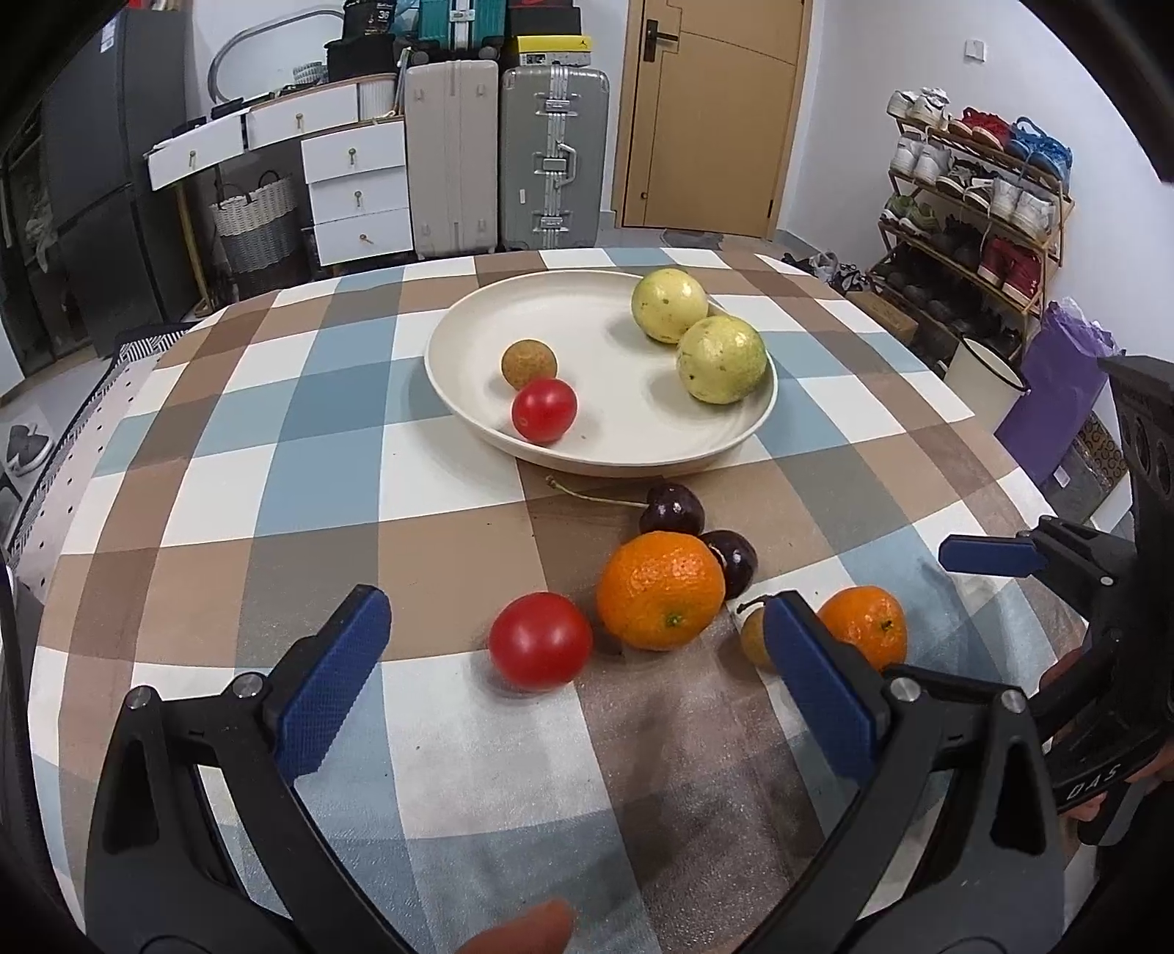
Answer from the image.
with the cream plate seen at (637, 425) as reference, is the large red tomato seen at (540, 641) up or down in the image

Down

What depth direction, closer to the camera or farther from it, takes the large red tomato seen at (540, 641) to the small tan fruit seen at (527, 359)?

Farther

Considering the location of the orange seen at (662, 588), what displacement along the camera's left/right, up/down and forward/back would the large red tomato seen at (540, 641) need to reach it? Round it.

4 cm right, 2 cm up, 1 cm forward

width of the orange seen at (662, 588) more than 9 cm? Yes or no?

No

